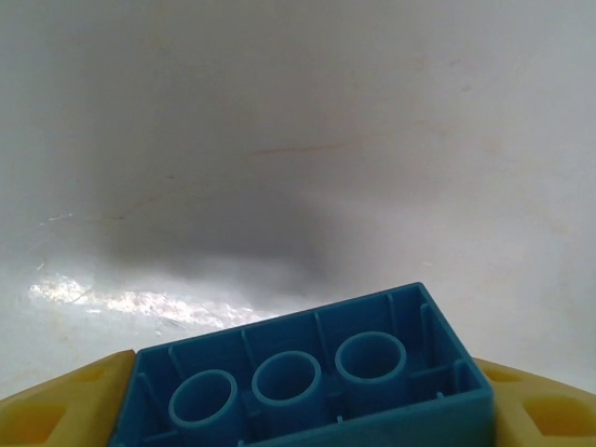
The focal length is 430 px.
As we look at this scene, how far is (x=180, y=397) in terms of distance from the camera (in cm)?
7.8

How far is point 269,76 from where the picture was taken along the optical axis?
0.113 metres

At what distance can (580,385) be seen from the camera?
19.1 centimetres

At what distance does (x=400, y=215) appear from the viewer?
0.137 meters

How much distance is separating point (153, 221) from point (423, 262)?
8.9cm

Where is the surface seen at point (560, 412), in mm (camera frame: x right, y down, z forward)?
(43, 31, 70)

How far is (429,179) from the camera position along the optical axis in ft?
0.446

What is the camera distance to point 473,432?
0.069 m

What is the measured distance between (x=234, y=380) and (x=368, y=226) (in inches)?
2.84

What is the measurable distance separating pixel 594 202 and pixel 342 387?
0.446 feet

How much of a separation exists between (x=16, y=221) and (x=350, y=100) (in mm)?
95

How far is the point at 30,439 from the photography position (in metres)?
0.070

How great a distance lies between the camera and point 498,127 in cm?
13.7

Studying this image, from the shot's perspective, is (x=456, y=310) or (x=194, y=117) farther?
(x=456, y=310)

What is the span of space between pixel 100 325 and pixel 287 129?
78 millimetres

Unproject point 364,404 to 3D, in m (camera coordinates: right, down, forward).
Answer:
(0.011, 0.031, 0.073)

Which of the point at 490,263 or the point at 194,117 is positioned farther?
the point at 490,263

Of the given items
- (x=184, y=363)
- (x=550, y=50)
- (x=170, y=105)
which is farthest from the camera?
(x=550, y=50)

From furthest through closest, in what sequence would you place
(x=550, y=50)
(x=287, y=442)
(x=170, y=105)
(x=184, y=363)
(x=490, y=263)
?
(x=490, y=263) → (x=550, y=50) → (x=170, y=105) → (x=184, y=363) → (x=287, y=442)

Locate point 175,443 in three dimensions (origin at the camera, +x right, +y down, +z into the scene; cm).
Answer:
(-2.1, 3.8, 7.3)

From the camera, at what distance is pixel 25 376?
0.398 ft

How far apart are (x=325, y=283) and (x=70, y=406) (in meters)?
0.083

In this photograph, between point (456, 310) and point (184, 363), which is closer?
point (184, 363)
